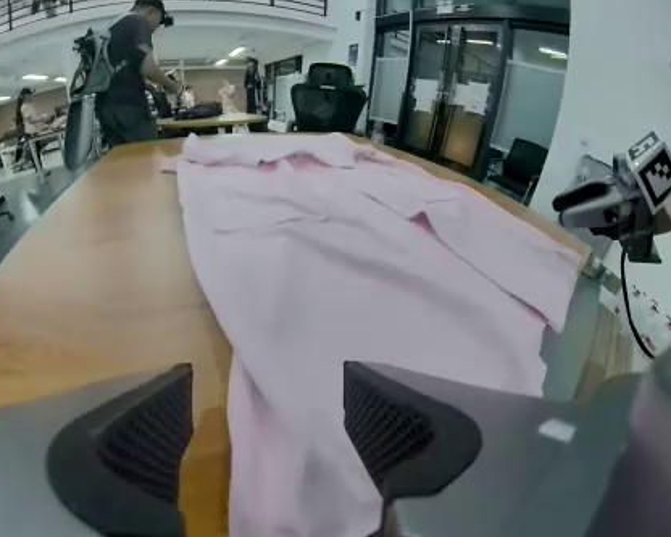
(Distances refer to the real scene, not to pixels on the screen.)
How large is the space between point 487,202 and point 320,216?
1.171 ft

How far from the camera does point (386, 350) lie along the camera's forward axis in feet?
0.564

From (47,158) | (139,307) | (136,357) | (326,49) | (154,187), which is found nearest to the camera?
(136,357)

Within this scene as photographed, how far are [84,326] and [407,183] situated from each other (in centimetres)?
56.5

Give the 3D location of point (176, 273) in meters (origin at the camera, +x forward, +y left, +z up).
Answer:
(0.188, 0.141, -0.006)

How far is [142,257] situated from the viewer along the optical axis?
7.62 inches

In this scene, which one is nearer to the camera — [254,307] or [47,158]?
[254,307]

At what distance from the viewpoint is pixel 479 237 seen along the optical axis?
33.7 centimetres

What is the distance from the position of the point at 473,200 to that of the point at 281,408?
49.5cm

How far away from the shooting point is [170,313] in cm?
15.4

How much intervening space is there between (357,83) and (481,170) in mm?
3012

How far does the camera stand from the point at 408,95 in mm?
3950

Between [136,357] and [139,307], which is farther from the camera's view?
[139,307]

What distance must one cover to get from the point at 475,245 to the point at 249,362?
1.004ft

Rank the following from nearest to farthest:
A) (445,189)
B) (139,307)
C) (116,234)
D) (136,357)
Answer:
(136,357) → (139,307) → (116,234) → (445,189)

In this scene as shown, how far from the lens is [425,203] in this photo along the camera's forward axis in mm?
404

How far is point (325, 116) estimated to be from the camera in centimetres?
155.7

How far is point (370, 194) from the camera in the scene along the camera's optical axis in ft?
1.348

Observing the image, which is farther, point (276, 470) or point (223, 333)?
point (223, 333)

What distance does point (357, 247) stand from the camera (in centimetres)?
27.0

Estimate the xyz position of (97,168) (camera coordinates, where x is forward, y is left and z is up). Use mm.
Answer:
(376, 559, 243)

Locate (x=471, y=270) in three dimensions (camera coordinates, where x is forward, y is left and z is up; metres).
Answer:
(0.273, -0.153, -0.003)

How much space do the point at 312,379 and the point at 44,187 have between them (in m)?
4.451
